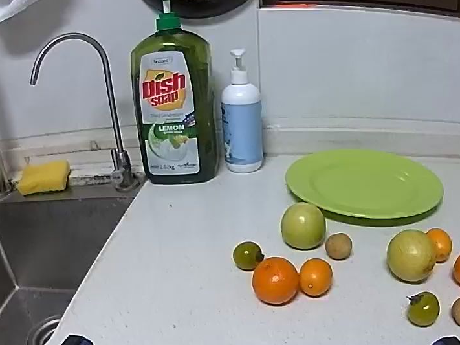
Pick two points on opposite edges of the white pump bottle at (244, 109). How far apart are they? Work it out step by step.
True size ~ 5.9 cm
Edges: (221, 111), (261, 109)
Size in pixels = sqrt((261 - 221)**2 + (111 - 109)**2) = 40 px
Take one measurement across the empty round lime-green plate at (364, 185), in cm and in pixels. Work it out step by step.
True size ~ 21.8 cm
Edges: (285, 174), (443, 199)
Size in pixels = sqrt((443 - 285)**2 + (199 - 174)**2) = 160 px
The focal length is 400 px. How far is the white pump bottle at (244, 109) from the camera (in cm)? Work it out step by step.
Distance from the camera = focal length * true size / size in pixels = 400 * 5.9 / 40 = 59.0 cm
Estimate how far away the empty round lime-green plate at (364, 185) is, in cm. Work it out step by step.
Distance from the camera = focal length * true size / size in pixels = 400 * 21.8 / 160 = 54.5 cm
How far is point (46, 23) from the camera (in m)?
0.566
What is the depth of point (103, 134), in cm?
67.3
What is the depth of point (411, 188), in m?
0.533
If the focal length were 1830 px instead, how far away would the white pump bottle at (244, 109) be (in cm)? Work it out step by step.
Distance from the camera = focal length * true size / size in pixels = 1830 * 5.9 / 40 = 269.9 cm
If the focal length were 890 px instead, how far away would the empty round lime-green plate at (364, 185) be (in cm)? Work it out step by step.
Distance from the camera = focal length * true size / size in pixels = 890 * 21.8 / 160 = 121.3 cm
